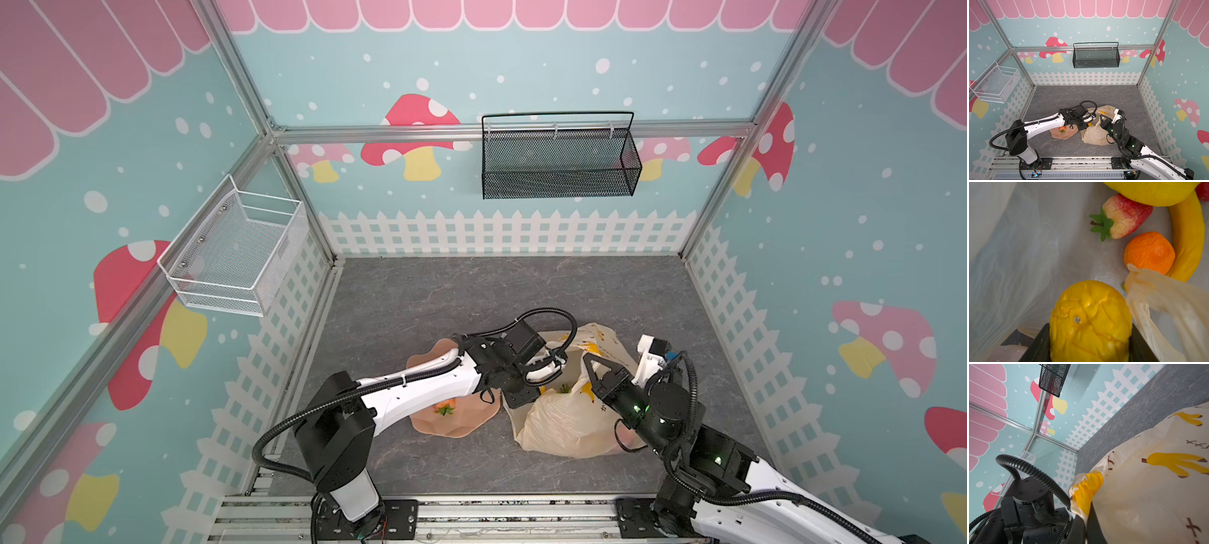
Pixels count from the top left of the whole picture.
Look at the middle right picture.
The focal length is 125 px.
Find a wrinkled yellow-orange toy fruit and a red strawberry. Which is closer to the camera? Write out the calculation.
Wrinkled yellow-orange toy fruit: pixel (1090, 316), depth ≈ 7.4 cm
Red strawberry: pixel (1126, 216), depth ≈ 14.9 cm
Depths: 7.4 < 14.9
Closer: wrinkled yellow-orange toy fruit
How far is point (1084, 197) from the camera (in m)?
0.19
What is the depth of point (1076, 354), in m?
0.07
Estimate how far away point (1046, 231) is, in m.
0.20
